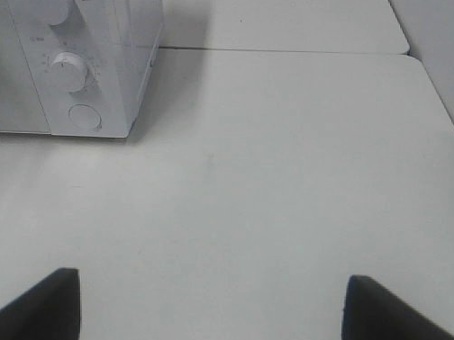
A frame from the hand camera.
Need to know: does aligning with the microwave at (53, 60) require a leftward move of the jaws? Reply YES or NO.
=> YES
Which side of the fingers is the dial at (51, 4) on, and how far over?
=> 14.0 cm left
how much further does the gripper need to advance to be level with the dial at (51, 4)
=> 33.8 cm
how far is the hand from the round button at (84, 116) at the finger tips
=> 43.3 cm
